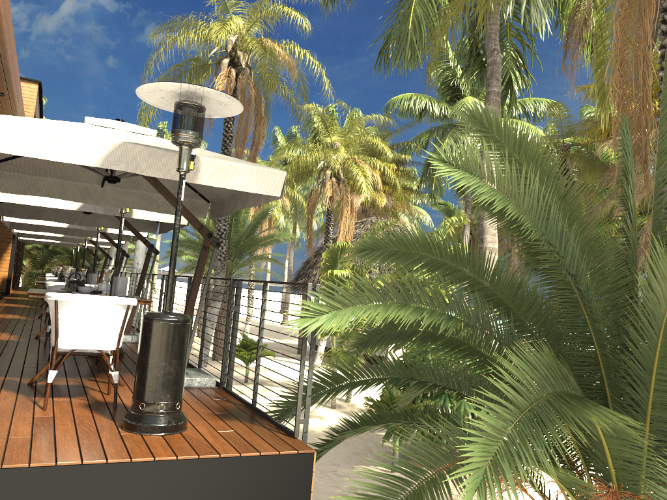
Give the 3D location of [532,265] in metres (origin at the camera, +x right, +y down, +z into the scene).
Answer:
(1.78, 0.24, 5.17)

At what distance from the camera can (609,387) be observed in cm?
399

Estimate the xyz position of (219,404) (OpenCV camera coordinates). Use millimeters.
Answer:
(-888, 1295, 4512)

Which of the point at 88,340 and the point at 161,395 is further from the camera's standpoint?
the point at 88,340

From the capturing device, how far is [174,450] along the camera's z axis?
3209 millimetres

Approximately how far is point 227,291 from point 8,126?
16809 mm

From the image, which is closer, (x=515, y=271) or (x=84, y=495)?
(x=84, y=495)

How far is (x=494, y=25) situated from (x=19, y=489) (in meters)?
12.0

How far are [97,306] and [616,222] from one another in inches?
1123

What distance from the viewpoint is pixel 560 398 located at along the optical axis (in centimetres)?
282

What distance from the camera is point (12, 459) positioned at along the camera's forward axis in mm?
2831

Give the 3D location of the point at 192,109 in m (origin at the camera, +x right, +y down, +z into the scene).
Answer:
(-0.92, -0.84, 3.75)

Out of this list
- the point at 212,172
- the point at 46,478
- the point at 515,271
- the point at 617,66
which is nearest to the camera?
the point at 46,478

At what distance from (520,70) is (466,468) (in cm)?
1292

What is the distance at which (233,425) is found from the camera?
3884 millimetres

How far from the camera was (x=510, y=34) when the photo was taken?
13941mm

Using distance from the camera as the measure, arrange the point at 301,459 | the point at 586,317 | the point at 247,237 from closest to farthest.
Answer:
the point at 301,459
the point at 586,317
the point at 247,237

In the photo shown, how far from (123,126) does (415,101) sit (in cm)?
2458

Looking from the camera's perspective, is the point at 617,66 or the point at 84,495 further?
the point at 617,66

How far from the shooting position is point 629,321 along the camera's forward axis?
13.8 ft

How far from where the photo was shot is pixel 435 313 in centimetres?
384

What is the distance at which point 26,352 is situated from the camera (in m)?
6.44

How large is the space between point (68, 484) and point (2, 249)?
1834cm
